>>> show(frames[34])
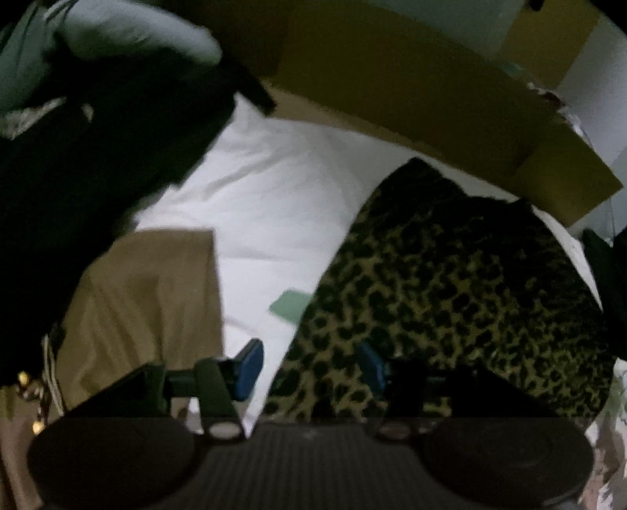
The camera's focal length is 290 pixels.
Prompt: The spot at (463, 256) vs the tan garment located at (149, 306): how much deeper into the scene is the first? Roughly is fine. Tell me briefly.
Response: Depth difference is 10 cm.

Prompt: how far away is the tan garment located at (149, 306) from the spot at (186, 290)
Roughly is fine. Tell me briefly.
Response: Best guess: 3 cm.

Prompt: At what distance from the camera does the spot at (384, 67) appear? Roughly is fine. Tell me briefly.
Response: Somewhere near 38 cm.

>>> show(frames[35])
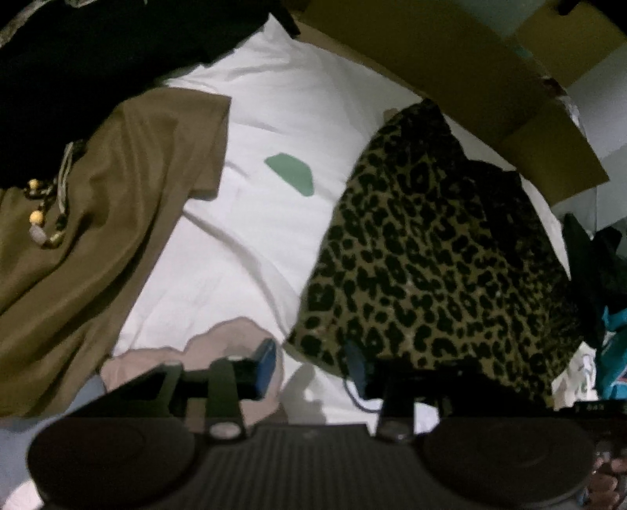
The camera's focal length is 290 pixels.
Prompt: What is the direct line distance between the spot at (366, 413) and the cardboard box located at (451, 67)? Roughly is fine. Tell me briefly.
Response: About 56 cm.

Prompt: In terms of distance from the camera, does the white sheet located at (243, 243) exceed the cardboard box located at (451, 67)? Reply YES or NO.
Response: NO

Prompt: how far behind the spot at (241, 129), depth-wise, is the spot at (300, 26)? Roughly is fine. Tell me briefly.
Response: About 16 cm further away.

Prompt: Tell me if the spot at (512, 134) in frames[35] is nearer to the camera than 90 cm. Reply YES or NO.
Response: YES

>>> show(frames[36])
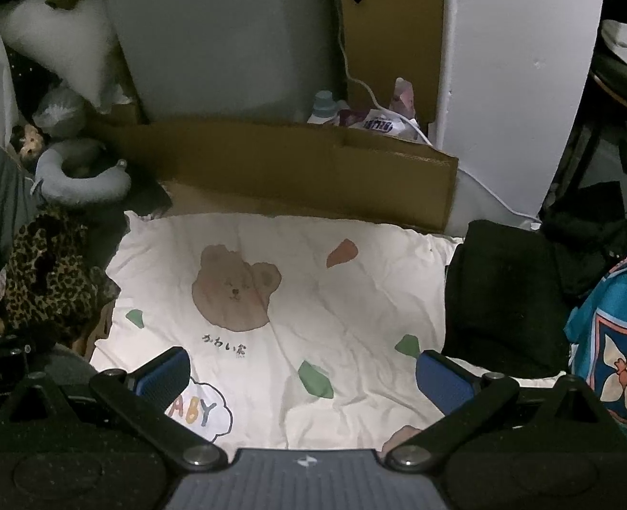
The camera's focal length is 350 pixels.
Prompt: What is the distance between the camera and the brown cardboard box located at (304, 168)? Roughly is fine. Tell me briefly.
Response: 77 cm.

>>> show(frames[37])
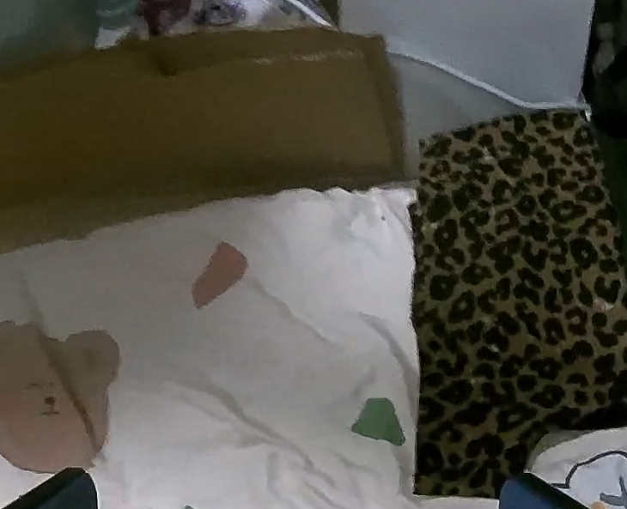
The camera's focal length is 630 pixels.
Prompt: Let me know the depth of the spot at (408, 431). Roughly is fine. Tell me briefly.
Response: Its depth is about 54 cm.

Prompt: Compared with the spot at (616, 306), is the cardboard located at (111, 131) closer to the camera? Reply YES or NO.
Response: NO

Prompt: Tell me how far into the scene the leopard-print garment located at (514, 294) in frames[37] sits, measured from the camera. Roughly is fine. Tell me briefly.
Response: About 53 cm.

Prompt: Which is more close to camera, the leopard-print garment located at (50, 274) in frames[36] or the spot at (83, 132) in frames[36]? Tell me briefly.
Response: That's the leopard-print garment located at (50, 274) in frames[36].

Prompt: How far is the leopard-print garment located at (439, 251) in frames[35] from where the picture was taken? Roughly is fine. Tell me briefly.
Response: It's roughly 30 cm from the lens.

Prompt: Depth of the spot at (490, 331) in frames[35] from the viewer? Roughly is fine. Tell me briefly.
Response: 29 cm, roughly.

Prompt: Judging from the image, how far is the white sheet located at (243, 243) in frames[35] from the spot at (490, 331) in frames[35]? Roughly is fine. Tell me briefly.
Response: 29 cm or so.

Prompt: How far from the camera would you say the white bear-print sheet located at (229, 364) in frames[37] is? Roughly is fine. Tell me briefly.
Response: It's 62 cm away.

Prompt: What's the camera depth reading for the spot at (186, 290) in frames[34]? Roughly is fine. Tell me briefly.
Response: Close to 23 cm.

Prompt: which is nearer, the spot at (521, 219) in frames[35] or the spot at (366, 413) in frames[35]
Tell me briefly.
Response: The spot at (366, 413) in frames[35], it seems.

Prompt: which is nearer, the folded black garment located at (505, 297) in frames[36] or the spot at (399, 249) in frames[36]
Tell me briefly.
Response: Pretty sure it's the folded black garment located at (505, 297) in frames[36].

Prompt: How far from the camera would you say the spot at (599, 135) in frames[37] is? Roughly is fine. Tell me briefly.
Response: I'd estimate 63 cm.

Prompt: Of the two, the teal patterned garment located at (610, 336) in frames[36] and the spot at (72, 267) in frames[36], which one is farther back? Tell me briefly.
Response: I'd go with the spot at (72, 267) in frames[36].

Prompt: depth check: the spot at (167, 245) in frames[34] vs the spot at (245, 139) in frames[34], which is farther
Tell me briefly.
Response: The spot at (245, 139) in frames[34], by depth.

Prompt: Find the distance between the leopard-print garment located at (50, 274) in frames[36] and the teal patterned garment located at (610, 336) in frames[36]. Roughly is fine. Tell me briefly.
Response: approx 100 cm

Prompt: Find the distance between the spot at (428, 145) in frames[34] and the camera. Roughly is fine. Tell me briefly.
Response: Roughly 46 cm from the viewpoint.

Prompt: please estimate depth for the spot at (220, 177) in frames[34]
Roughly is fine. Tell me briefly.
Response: Estimated at 31 cm.

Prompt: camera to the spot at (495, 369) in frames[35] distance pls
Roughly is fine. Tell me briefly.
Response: 27 cm or so.

